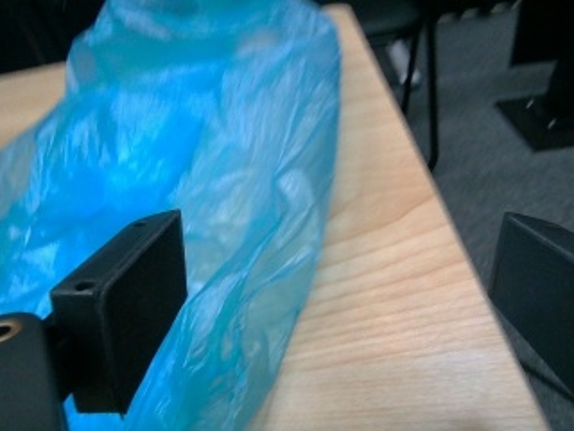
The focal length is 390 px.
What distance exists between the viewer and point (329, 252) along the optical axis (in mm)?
170

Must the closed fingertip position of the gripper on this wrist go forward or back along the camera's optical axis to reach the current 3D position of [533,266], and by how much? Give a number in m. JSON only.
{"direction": "back", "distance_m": 0.029}

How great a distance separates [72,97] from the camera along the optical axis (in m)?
0.279

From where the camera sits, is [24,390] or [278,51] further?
[278,51]

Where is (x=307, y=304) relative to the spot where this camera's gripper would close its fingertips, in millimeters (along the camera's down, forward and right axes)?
(26, 41, -4)

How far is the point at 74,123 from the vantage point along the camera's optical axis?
0.254 m

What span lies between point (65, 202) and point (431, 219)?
19.8 centimetres

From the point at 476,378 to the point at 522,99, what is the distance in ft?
4.848

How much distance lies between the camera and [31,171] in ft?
0.789

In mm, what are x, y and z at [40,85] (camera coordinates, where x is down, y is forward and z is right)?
(-141, 428, -268)

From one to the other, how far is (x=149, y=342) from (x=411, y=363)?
8.7 cm

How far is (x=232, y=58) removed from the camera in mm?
272

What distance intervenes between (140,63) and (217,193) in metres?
0.145

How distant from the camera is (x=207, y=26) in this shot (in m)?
0.287

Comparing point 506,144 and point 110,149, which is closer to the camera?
point 110,149

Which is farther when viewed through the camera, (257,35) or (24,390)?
(257,35)

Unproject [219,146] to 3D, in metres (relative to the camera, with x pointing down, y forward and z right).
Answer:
(-0.040, 0.227, -0.039)

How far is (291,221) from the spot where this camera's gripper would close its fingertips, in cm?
7.2

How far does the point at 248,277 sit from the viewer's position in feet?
0.541

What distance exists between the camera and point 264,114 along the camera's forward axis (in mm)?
230

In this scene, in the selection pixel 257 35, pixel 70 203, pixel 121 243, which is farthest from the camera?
pixel 257 35

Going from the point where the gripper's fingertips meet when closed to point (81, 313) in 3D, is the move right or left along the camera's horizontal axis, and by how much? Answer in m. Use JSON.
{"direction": "left", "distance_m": 0.045}

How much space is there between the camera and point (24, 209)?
22.3 cm

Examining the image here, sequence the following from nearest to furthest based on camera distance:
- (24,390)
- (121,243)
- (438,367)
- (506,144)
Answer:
(24,390), (121,243), (438,367), (506,144)

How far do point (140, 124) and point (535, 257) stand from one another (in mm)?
233

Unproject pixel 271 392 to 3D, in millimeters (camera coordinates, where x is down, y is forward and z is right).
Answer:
(59, 130, -5)

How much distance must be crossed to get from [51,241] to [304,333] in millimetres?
146
